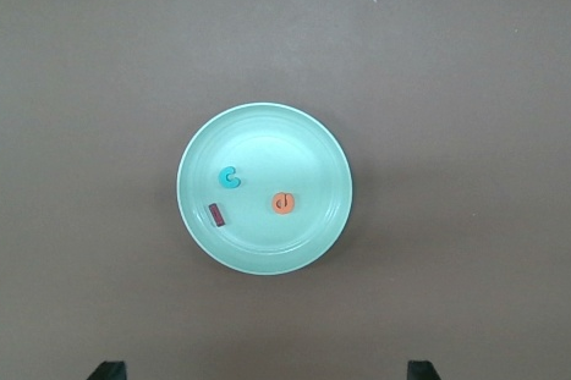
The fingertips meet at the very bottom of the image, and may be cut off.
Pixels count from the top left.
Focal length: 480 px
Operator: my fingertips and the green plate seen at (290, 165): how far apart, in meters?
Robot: 0.394
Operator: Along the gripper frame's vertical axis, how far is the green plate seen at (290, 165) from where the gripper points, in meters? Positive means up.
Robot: 0.059
